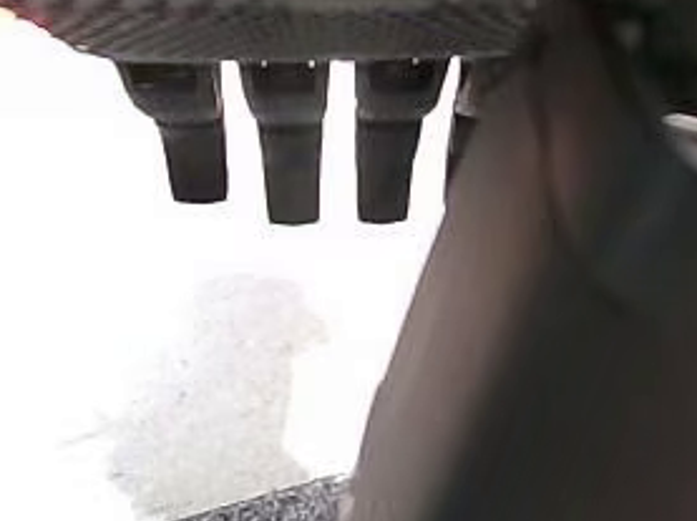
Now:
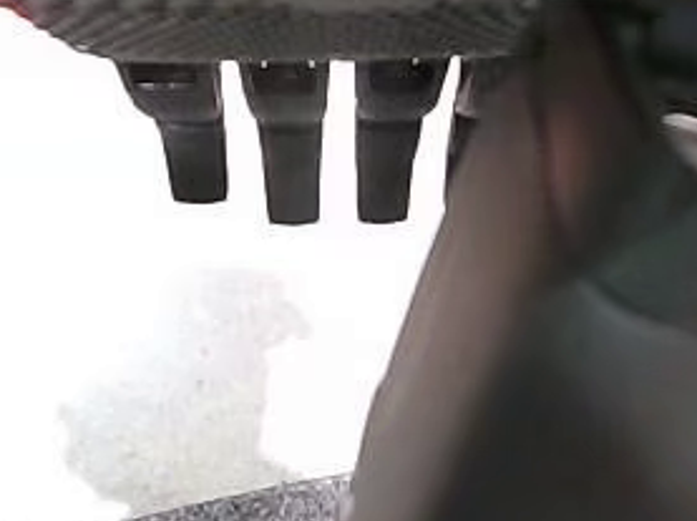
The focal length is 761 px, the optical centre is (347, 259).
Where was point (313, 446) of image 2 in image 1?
[301, 449]
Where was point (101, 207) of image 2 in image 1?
[68, 224]
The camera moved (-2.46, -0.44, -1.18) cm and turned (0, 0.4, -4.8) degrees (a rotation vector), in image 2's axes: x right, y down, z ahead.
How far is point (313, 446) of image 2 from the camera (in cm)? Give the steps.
Same point in image 1: (301, 449)
Lens distortion: small
With the camera's turn undone = (301, 449) rotated by (0, -0.4, 4.8) degrees = (280, 444)
Disparity in x = 280 − 313 = -33 px
Pixels from centre = 280 − 347 = -67 px
Depth = (focal length × move right − pixels from centre × move ahead) ÷ disparity = (761 × (-2.46) − (-67) × (-1.18)) ÷ (-33) = (-1872.06 − 79.06) ÷ (-33) = -1951.12 ÷ (-33) = 59.1 cm
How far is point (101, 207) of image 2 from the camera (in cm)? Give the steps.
Same point in image 1: (68, 224)
Lens distortion: small
With the camera's turn undone = (68, 224) rotated by (0, -0.4, 4.8) degrees = (66, 200)
Disparity in x = 66 − 101 = -35 px
Pixels from centre = 66 − 347 = -281 px
Depth = (focal length × move right − pixels from centre × move ahead) ÷ disparity = (761 × (-2.46) − (-281) × (-1.18)) ÷ (-35) = (-1872.06 − 331.58) ÷ (-35) = -2203.64 ÷ (-35) = 63.0 cm
